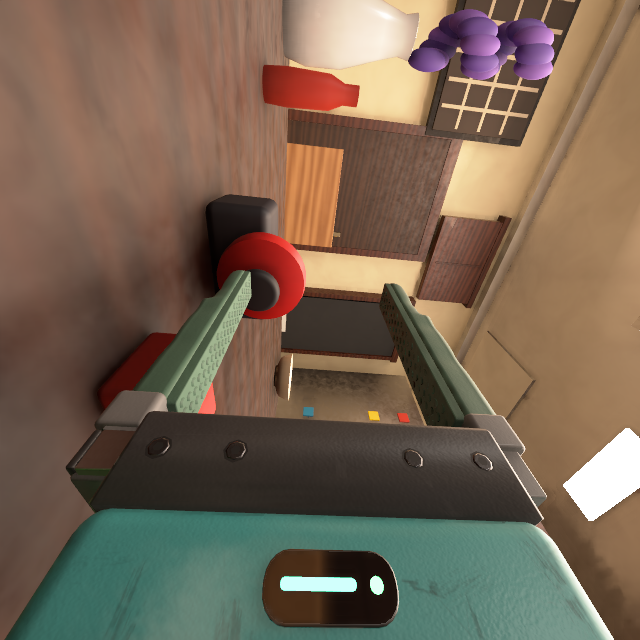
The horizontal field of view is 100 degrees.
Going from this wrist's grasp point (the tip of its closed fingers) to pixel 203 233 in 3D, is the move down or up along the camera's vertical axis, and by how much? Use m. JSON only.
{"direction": "up", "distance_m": 0.047}

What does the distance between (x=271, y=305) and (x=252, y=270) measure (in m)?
0.03

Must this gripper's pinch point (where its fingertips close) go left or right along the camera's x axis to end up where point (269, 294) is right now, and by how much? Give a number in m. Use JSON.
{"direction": "left", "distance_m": 0.034}

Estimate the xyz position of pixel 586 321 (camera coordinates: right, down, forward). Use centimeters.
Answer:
(202.3, 1.1, 204.0)

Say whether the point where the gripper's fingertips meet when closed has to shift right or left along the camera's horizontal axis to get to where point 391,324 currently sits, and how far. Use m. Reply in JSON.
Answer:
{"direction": "right", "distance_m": 0.040}

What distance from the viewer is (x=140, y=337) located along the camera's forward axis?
0.445 feet

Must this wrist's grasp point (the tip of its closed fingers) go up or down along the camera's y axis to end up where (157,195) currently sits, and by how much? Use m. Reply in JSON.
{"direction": "up", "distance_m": 0.046}

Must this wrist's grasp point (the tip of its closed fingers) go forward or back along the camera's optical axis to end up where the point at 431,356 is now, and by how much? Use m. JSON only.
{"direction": "back", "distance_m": 0.062}

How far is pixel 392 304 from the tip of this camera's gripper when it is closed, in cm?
4.7

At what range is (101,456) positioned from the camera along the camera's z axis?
2.33 inches

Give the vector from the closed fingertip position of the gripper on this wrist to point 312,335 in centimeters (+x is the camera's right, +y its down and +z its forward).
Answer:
(-9.1, 21.1, 315.4)

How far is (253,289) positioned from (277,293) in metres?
0.02

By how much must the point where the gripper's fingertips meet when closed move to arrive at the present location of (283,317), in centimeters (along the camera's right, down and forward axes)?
(-41.9, -1.0, 293.3)

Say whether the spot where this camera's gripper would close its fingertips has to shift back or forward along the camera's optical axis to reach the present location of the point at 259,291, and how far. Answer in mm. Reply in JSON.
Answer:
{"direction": "forward", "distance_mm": 21}

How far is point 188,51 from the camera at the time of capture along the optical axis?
15.9 centimetres

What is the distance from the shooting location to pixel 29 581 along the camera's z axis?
0.09 m

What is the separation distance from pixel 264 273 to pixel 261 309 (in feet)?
0.09

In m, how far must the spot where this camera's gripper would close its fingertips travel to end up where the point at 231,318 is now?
0.06

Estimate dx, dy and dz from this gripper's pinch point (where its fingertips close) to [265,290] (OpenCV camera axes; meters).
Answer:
(-0.036, -0.002, 0.020)

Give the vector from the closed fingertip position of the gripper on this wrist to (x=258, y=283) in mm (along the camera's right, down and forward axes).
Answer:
(-41, -6, 18)
